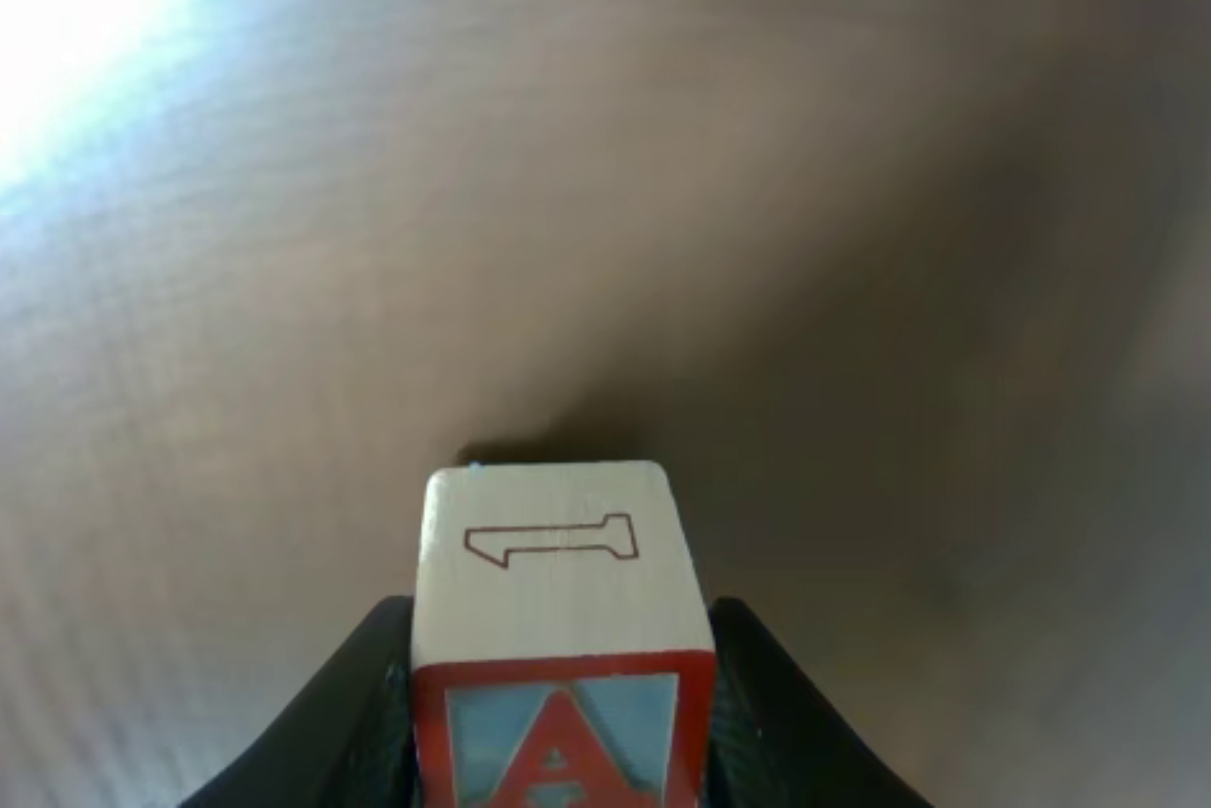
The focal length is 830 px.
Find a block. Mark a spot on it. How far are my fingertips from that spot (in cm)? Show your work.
Where the fingertips would meet: at (546, 643), depth ~ 9.5 cm
Block: at (563, 643), depth ~ 8.0 cm
Ahead = object depth - fingertip depth = 8.0 - 9.5 = -1.5 cm
Right of the fingertips ~ 0.2 cm
Down from the fingertips ~ -0.5 cm
Straight-line distance = sqrt(ahead**2 + right**2 + down**2) = sqrt((-1.5)**2 + 0.2**2 + (-0.5)**2) = 1.6 cm
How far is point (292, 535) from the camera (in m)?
0.113
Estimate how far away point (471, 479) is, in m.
0.101
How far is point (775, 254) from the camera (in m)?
0.101
